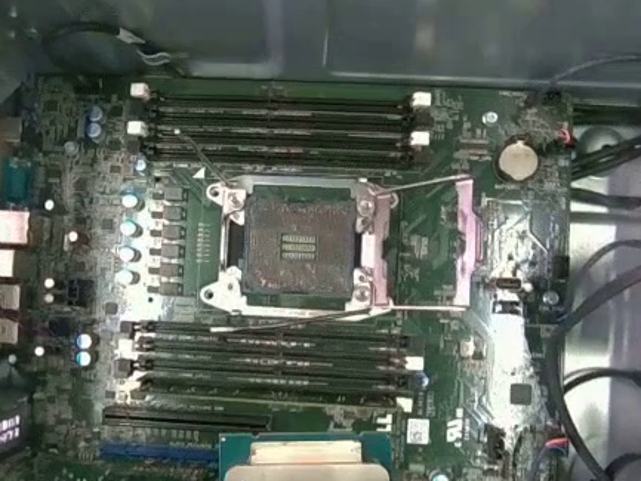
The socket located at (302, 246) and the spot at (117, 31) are 5.5 inches apart.
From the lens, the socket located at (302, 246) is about 12.4 inches away.
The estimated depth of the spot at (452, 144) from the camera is 12.8 inches.
